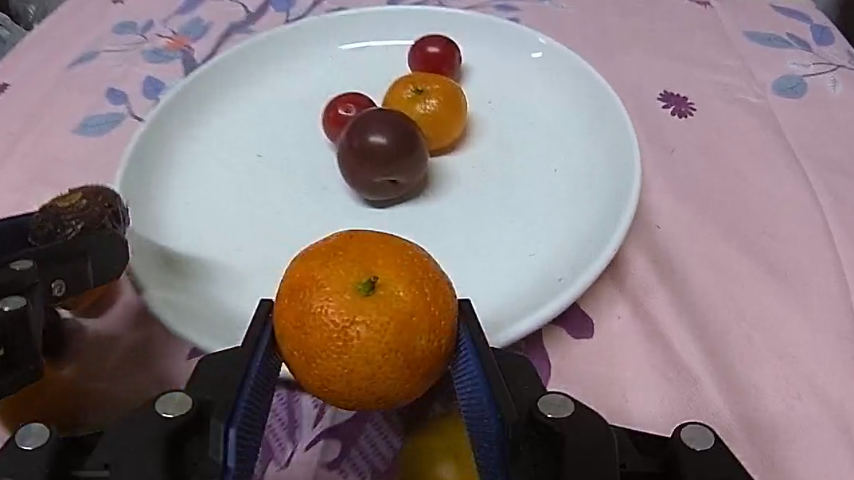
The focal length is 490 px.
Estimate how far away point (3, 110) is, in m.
0.374
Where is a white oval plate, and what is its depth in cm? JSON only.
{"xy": [228, 180], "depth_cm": 25.8}
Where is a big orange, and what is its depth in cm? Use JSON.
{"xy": [365, 306], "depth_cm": 10.0}
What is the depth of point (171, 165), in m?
0.256
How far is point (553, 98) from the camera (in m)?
0.256
